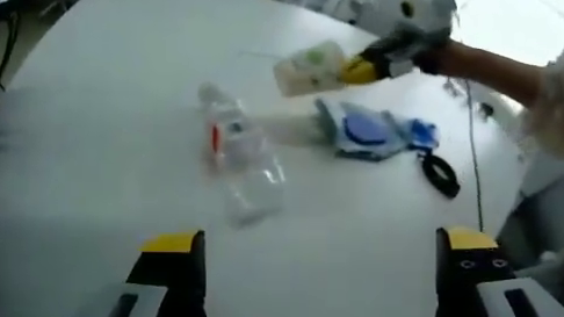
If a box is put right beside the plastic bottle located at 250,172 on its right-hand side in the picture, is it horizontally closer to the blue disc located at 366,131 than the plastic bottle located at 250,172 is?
yes

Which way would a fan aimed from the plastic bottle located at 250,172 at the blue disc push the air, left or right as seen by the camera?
right

